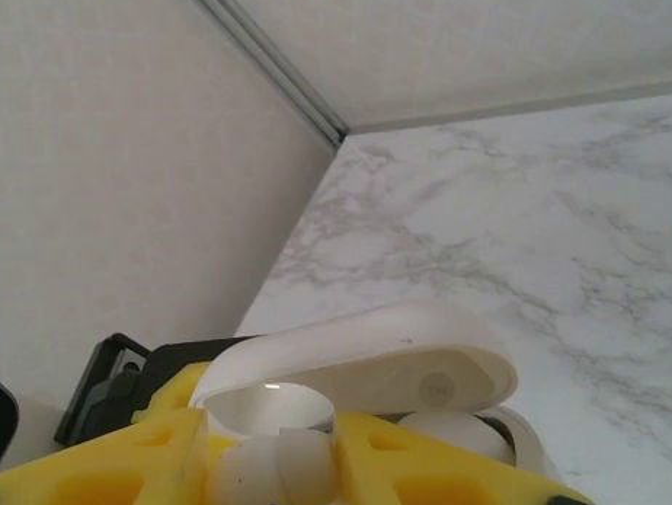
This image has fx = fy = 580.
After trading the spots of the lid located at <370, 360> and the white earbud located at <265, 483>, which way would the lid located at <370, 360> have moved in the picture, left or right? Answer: left
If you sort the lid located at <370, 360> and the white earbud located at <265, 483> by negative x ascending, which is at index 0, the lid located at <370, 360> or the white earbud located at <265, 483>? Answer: the lid
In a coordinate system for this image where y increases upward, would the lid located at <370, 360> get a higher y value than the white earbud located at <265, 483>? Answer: yes
